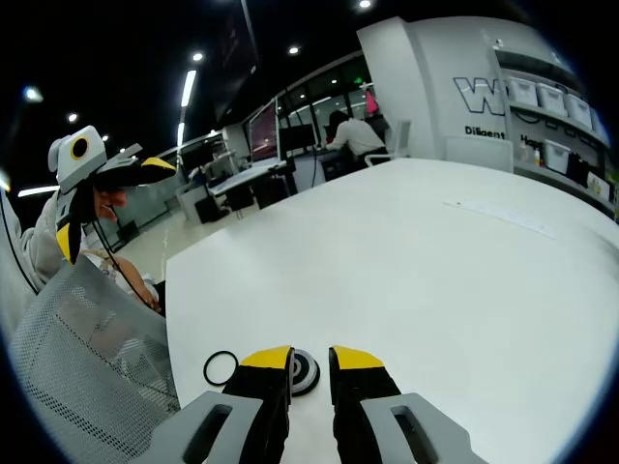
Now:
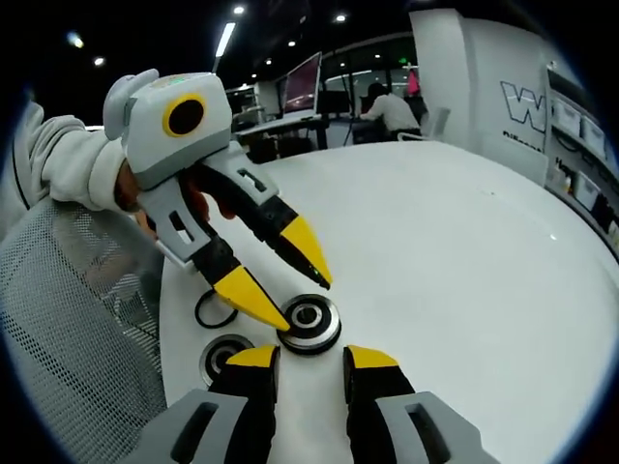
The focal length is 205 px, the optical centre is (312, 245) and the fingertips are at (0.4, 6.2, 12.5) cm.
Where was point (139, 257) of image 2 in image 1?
[138, 323]
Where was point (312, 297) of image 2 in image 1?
[294, 352]
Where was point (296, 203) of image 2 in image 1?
[277, 252]
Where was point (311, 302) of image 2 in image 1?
[295, 357]
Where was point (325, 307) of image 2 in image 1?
[304, 360]
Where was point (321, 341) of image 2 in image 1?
[303, 385]
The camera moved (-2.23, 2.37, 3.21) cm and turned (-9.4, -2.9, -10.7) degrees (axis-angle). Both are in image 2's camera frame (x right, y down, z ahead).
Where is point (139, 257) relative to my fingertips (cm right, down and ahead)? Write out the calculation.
Same point in image 1: (138, 323)
Lens distortion: too large to triangulate
Depth by eye ≈ 20.8 cm
Right of the camera ≈ -23.7 cm
Down from the camera ≈ 1.7 cm
From the fingertips = (right, down, depth) − fingertips = (-23.7, 1.7, 20.8) − (0.4, 6.2, 12.5) = (-24.1, -4.5, 8.3) cm
Would closing now pinch that exact spot? no
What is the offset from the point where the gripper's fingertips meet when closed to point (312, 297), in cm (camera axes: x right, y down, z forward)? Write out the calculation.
Same point in image 1: (294, 352)
Lens distortion: too large to triangulate
Depth by eye ≈ 13.9 cm
Right of the camera = (x − centre x) × depth ÷ focal length = (312 − 312) × 13.9 ÷ 205 = 0.0 cm
Down from the camera = (y − centre y) × depth ÷ focal length = (297 − 245) × 13.9 ÷ 205 = 3.5 cm
From the fingertips = (right, down, depth) − fingertips = (0.0, 3.5, 13.9) − (0.4, 6.2, 12.5) = (-0.4, -2.7, 1.4) cm
Would closing now pinch that exact spot? no
